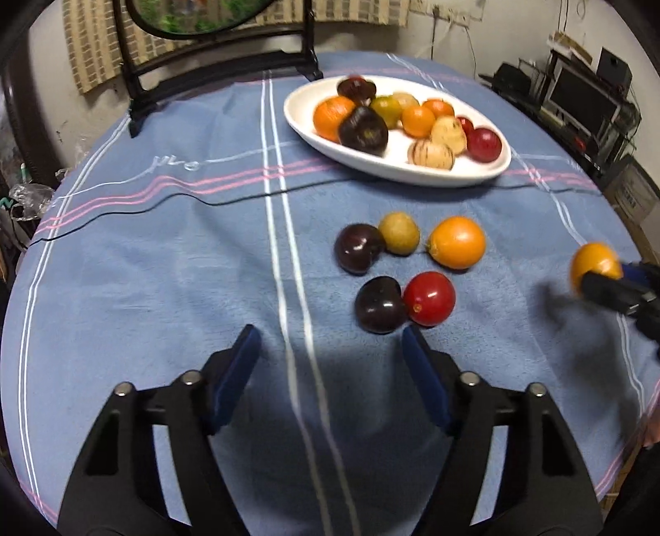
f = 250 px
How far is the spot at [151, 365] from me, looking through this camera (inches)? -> About 4.6 inches from the camera.
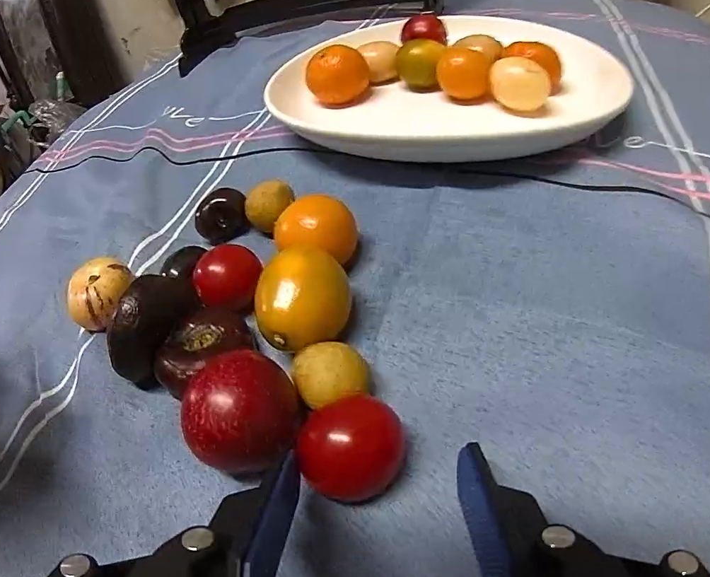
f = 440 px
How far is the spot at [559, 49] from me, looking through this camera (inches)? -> About 11.4 inches from the camera.
